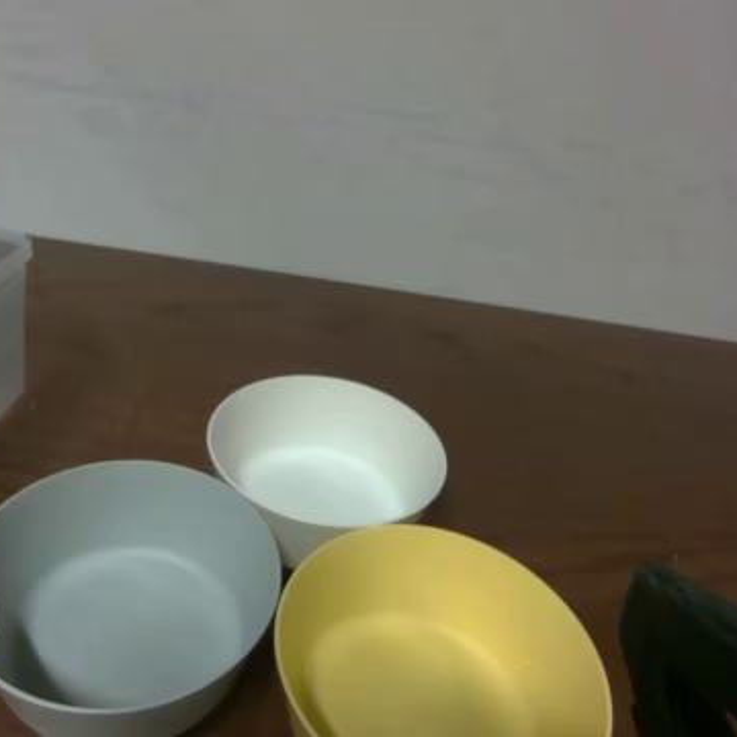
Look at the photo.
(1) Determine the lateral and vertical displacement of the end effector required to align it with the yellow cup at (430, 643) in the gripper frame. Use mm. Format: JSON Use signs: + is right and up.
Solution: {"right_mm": 59, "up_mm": -162}
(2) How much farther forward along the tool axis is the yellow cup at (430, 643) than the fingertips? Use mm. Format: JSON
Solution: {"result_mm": 144}
